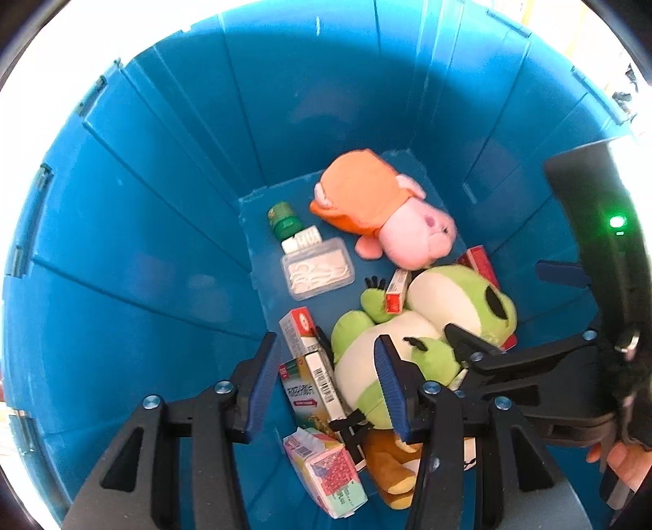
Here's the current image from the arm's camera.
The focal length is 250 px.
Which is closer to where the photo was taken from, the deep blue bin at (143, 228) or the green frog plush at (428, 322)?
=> The deep blue bin.
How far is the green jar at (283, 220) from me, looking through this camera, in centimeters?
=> 30.3 cm.
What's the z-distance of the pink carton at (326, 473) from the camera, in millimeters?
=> 176 mm.
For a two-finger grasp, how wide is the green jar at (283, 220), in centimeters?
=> 3.6 cm.
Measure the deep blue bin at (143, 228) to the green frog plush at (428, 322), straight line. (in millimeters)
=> 251 mm.
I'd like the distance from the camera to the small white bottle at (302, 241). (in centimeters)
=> 30.3 cm.
